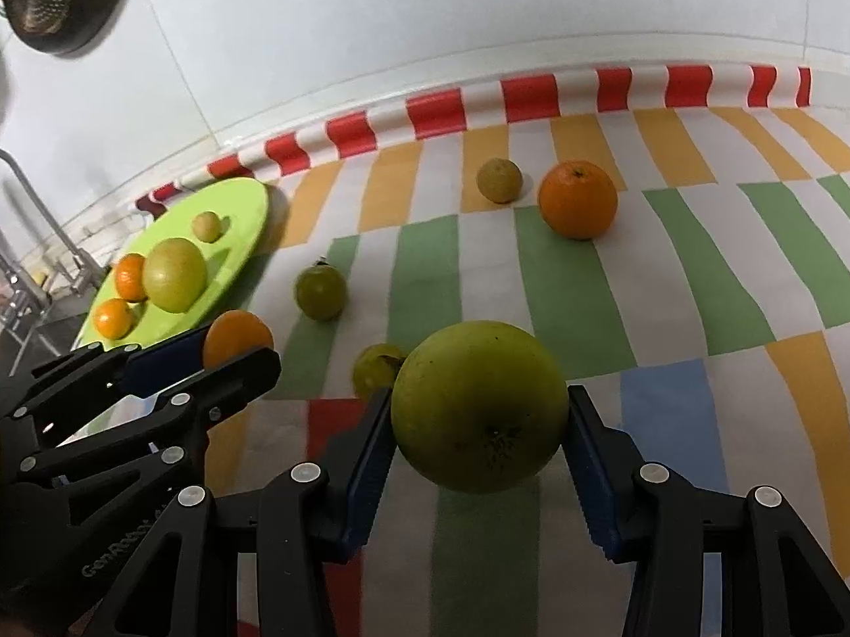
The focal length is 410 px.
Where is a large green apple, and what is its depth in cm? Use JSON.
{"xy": [480, 405], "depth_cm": 9.2}
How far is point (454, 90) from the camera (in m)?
0.286
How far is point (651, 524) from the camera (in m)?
0.063
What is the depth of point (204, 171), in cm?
31.9
